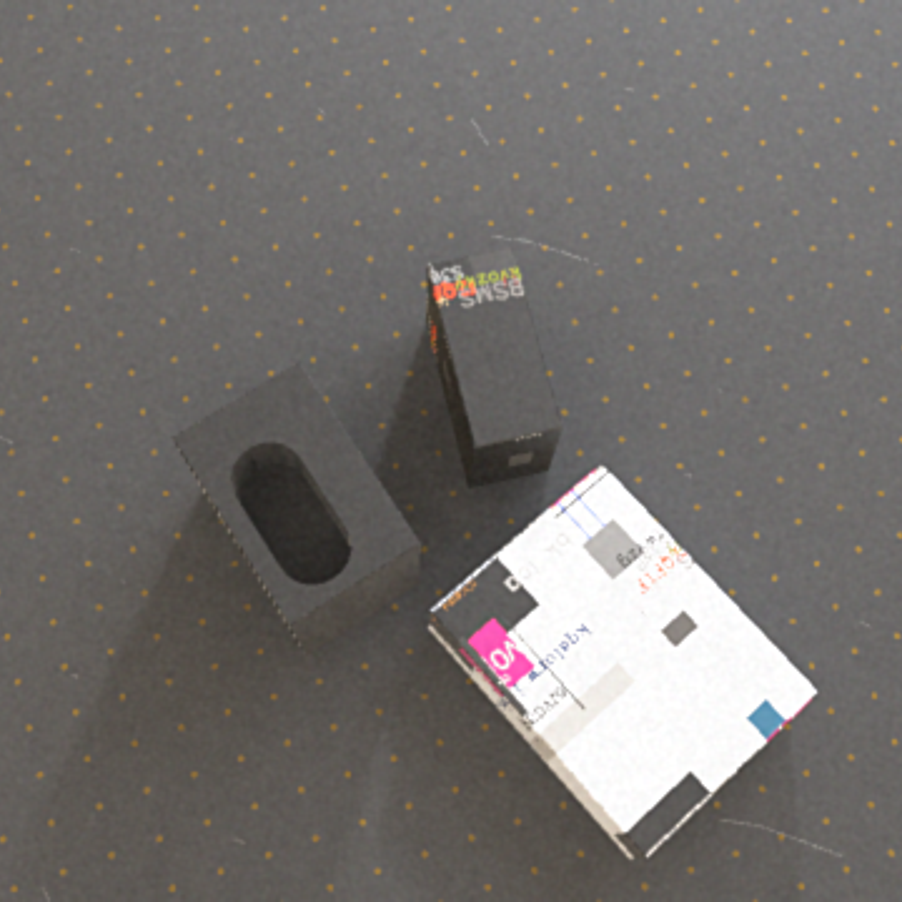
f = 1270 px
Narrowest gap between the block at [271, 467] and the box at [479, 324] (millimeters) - 43 mm
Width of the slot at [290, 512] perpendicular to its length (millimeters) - 30 mm
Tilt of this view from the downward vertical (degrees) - 18°
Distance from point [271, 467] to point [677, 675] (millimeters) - 192 mm
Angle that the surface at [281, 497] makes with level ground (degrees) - 0°
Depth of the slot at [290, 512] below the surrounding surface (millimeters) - 30 mm
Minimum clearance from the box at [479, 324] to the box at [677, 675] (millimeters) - 19 mm
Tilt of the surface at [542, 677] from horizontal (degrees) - 0°
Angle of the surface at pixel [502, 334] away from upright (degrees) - 90°
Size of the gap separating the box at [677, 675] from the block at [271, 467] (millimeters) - 18 mm
